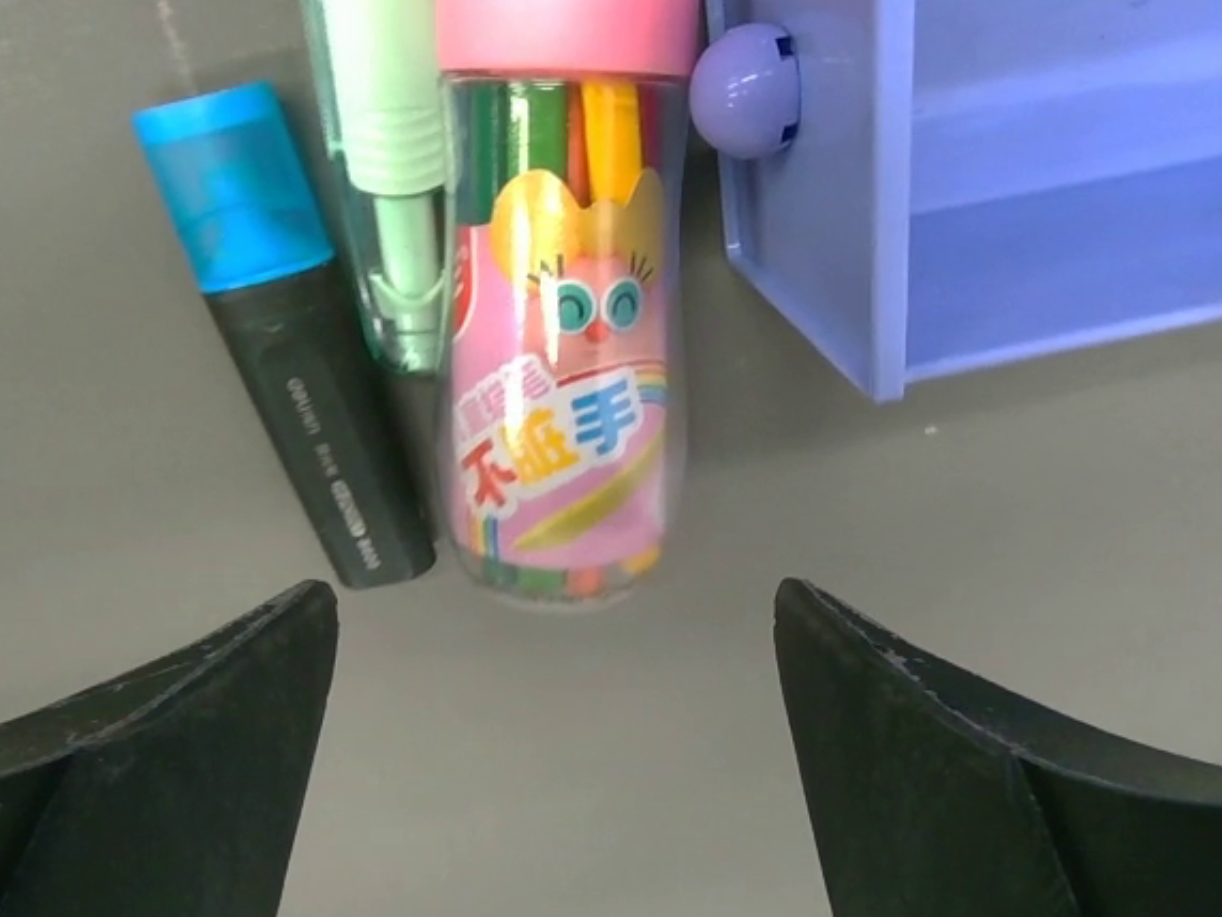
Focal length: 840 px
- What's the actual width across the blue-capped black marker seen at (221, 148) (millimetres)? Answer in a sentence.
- A grasp on the blue-capped black marker seen at (221, 148) requires a jaw opening of about 25 mm.
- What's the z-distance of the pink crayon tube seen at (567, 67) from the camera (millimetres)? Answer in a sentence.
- From where the picture was taken, the pink crayon tube seen at (567, 67) is about 126 mm away.
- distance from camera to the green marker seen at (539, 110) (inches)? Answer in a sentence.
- The green marker seen at (539, 110) has a depth from the camera of 5.1 in.
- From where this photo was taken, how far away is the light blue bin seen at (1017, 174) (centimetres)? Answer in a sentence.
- The depth of the light blue bin seen at (1017, 174) is 17.4 cm.
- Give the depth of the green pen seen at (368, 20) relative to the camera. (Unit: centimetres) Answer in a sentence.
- The distance between the lens and the green pen seen at (368, 20) is 14.1 cm.
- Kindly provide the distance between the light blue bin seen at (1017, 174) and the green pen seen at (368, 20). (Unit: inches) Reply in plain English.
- Straight-line distance, the light blue bin seen at (1017, 174) to the green pen seen at (368, 20): 5.2 in.
